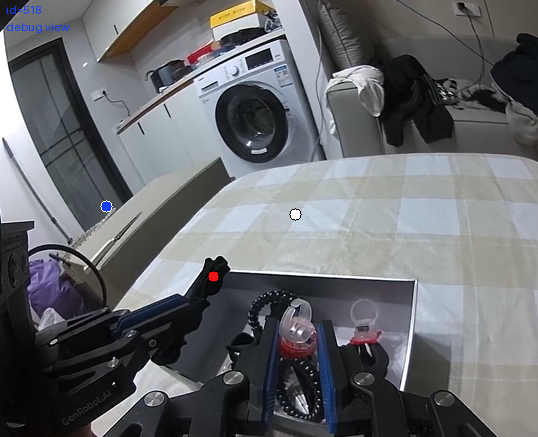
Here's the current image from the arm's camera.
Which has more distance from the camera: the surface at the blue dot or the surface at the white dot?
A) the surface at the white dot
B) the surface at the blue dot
B

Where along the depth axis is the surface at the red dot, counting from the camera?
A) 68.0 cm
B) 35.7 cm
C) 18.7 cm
C

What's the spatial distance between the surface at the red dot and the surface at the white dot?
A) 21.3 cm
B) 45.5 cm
A

